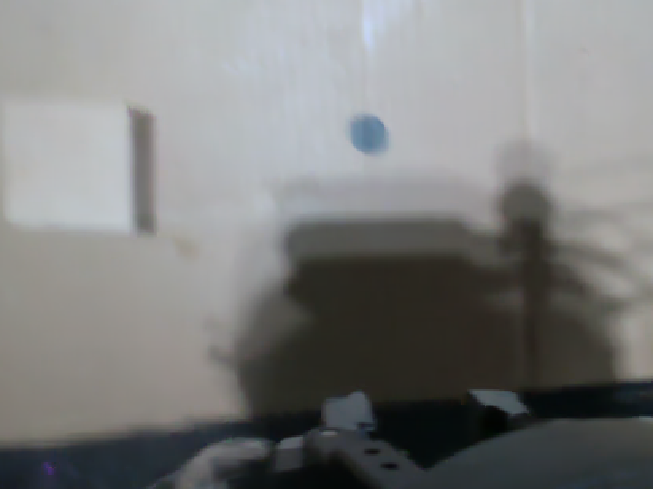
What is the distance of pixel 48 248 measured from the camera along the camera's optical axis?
40.4cm

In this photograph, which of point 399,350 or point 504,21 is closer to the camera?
point 504,21

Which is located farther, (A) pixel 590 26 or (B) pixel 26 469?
(B) pixel 26 469

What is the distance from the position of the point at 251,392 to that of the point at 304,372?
0.110ft

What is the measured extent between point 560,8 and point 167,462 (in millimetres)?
340

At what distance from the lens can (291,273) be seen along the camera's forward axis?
0.41m

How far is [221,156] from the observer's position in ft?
1.31

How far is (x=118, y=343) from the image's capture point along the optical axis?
41.5 centimetres

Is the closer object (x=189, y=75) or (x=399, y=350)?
(x=189, y=75)

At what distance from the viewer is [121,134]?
33.5cm

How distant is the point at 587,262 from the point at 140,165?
0.25 m

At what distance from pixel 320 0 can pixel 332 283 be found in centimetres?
15.5

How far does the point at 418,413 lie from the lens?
1.404 feet

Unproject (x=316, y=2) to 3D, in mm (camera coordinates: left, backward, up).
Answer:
(5, -387, 129)

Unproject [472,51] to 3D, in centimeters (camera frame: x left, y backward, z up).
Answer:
(-7.9, -39.4, 10.4)

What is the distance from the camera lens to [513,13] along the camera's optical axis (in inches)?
15.40

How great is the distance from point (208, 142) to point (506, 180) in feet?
0.55

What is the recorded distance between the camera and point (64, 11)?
38.2cm

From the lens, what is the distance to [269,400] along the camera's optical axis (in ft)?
1.39

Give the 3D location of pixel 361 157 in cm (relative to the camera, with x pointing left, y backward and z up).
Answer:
(-1.9, -40.2, 4.8)

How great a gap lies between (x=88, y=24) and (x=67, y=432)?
0.773ft
